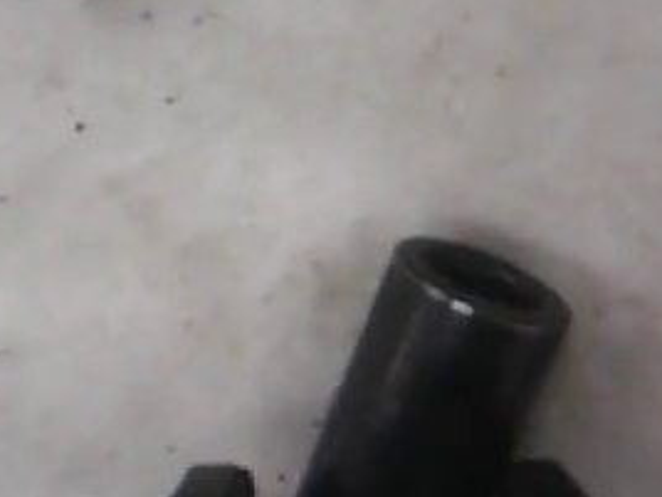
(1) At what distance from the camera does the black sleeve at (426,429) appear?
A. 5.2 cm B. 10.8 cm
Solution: B.
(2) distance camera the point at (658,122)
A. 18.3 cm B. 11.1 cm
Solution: B.
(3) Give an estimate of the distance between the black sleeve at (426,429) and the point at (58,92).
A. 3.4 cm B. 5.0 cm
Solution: B.
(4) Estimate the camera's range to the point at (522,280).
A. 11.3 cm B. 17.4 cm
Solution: A.
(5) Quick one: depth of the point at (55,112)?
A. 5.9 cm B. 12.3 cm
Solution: B.
